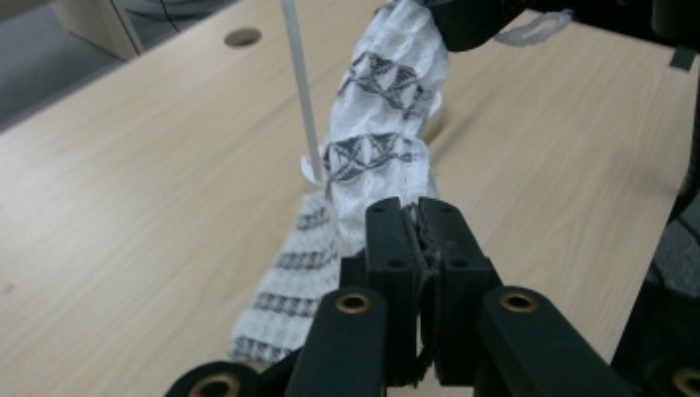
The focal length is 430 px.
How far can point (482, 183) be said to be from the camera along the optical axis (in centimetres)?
37.1

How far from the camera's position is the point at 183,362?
0.969ft

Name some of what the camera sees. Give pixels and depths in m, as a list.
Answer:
- cloth [381, 114]: 0.148 m

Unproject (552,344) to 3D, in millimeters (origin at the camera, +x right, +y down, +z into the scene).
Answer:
(28, 20, 58)

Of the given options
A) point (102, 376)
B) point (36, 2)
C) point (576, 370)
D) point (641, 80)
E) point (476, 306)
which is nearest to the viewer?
point (576, 370)

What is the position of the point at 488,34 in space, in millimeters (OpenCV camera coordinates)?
(49, -57, 148)

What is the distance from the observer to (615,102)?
424mm

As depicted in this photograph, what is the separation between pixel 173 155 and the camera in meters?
0.432

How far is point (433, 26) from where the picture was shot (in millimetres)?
146

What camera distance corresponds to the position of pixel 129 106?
49.3cm

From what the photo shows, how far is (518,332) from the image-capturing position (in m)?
0.061

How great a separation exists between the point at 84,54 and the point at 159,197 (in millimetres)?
1828

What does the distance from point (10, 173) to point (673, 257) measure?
50.36 inches

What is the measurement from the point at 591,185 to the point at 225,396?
0.377m

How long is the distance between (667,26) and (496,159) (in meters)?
0.198

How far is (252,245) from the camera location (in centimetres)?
35.4

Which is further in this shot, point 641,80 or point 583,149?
point 641,80

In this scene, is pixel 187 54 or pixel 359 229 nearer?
pixel 359 229
